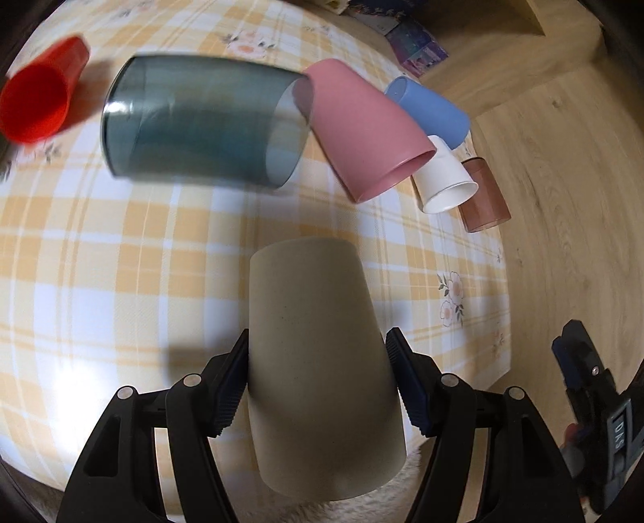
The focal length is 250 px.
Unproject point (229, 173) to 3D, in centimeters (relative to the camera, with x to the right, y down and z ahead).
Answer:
(-4.4, -4.5, 10.8)

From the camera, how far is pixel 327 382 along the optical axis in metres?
0.077

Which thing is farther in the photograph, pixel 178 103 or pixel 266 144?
pixel 266 144

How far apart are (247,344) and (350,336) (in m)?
0.046

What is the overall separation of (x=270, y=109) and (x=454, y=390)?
0.414ft

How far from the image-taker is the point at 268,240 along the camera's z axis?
0.143m

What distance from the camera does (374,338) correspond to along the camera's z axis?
3.72 inches

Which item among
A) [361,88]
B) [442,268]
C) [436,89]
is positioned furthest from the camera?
[436,89]

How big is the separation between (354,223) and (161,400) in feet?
0.536

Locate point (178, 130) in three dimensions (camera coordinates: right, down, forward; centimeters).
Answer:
(-5.6, -5.4, 7.6)

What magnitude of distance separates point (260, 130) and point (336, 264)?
65mm

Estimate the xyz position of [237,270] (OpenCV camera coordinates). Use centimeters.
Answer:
(-4.5, 0.2, 12.9)

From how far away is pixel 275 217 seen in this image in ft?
0.485

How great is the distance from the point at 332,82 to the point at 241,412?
0.214 m

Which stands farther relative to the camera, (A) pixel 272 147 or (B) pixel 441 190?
(B) pixel 441 190

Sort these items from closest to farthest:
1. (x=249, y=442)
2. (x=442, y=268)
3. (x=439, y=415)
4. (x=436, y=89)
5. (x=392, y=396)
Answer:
1. (x=439, y=415)
2. (x=392, y=396)
3. (x=249, y=442)
4. (x=442, y=268)
5. (x=436, y=89)

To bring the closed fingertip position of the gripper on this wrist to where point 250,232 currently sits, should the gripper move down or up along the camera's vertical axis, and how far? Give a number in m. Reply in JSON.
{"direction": "up", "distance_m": 0.055}

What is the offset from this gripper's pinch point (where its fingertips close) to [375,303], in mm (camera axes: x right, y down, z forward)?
(40, -9, 47)

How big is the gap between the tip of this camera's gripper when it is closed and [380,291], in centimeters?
7.1

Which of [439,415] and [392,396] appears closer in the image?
[439,415]

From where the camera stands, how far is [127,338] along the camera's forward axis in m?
0.090

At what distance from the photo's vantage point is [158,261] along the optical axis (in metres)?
0.106

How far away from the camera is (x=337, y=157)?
0.514 feet

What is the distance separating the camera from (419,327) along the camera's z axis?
0.202 meters

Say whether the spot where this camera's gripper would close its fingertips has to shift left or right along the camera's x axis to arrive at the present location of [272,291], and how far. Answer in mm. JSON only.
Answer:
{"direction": "left", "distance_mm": 19}

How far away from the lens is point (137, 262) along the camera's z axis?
10.0cm

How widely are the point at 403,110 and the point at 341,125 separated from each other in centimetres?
4.8
